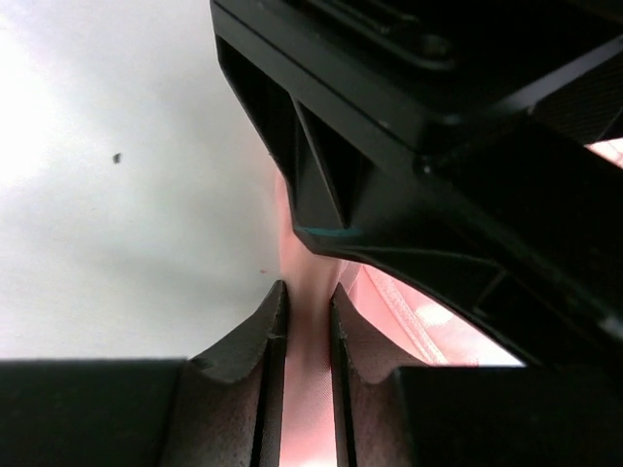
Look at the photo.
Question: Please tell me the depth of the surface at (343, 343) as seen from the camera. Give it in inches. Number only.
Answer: 3.4

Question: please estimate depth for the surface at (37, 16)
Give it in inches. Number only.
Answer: 3.3

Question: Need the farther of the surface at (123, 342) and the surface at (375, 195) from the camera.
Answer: surface at (123, 342)

